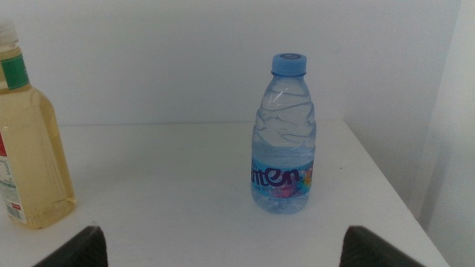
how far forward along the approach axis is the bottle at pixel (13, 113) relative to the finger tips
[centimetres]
23.4 cm
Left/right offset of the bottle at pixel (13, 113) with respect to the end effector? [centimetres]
17.7 cm left
